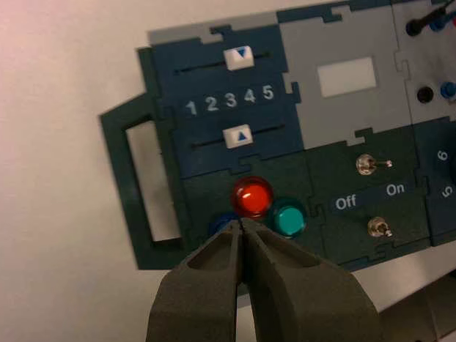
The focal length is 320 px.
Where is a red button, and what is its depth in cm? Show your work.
Position in the image: (251, 196)
Edges: (232, 193), (272, 201)
Apparent span = √((272 - 232)² + (201 - 193)²) = 41 px
Real span ≈ 3.1 cm
Depth = focal length × real span / apparent span = 320 × 3.1 / 41 = 24.2 cm
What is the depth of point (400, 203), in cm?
27.1
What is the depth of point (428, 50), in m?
0.267
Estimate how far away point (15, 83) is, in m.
0.295
